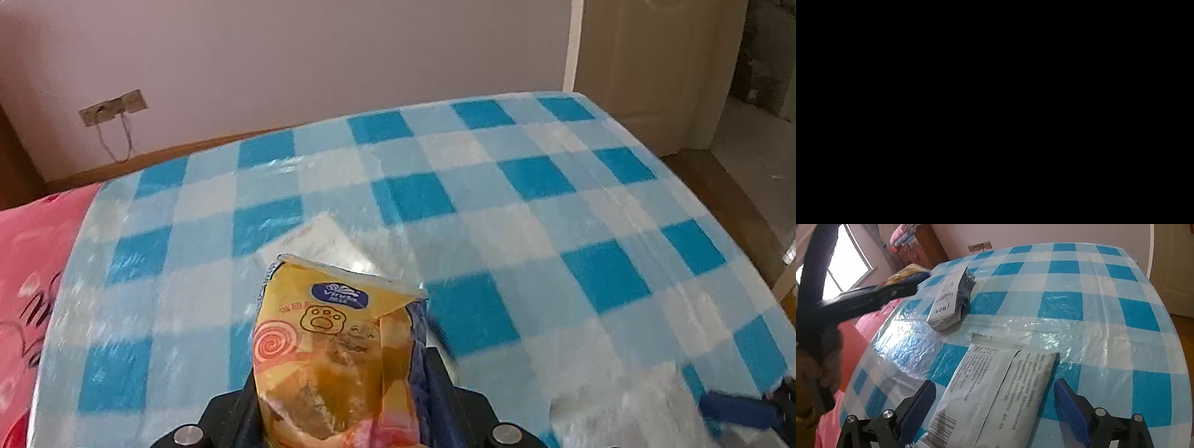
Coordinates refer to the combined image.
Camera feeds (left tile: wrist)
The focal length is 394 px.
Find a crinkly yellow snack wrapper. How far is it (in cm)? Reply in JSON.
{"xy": [339, 387], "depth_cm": 9.3}
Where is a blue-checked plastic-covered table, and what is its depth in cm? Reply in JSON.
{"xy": [579, 240], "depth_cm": 25.5}
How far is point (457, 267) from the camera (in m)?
0.252
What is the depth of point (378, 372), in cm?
9.7
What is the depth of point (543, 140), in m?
0.342
